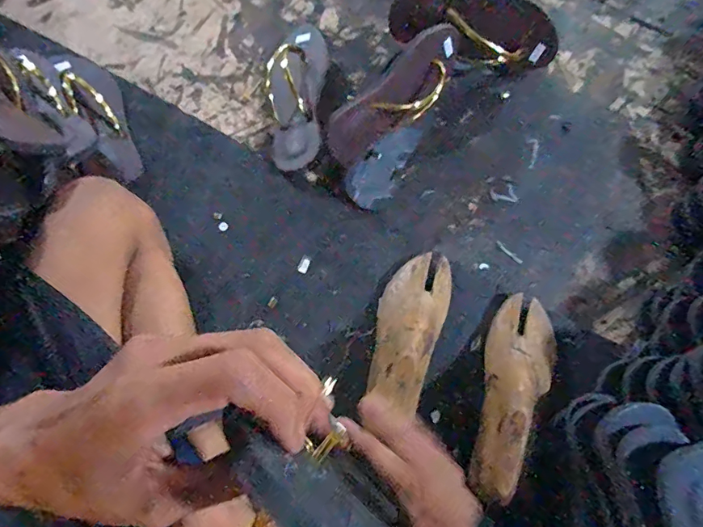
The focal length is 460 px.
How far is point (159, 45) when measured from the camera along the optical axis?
717 mm

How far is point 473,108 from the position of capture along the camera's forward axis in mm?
646

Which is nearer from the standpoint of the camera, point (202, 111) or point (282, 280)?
point (282, 280)

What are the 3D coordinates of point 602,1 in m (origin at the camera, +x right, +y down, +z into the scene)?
(0.408, -0.426, 0.744)

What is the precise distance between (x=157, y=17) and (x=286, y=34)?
21.6 centimetres

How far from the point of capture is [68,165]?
543 mm

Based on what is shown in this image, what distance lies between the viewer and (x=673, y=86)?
2.278 ft

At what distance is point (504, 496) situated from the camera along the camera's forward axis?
1.441ft

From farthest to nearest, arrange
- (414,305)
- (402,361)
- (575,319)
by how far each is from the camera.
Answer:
(575,319) → (414,305) → (402,361)

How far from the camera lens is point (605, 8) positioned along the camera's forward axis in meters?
0.740

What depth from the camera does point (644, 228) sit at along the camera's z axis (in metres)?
0.625

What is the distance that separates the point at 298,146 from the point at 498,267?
12.31 inches

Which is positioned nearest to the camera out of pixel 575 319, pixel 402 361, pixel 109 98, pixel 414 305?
pixel 402 361

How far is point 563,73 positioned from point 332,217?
1.374ft

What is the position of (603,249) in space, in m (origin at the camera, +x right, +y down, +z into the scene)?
(0.340, -0.019, 0.618)

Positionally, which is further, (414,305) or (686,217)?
(686,217)

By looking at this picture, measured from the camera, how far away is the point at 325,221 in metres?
0.608

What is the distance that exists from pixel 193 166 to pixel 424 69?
0.337m

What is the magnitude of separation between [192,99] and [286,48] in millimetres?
164

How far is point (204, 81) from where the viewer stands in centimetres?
69.3

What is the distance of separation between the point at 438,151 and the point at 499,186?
0.322 feet

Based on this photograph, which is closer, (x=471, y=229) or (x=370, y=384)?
(x=370, y=384)

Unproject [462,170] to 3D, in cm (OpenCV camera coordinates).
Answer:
(15.5, -13.0, 63.7)
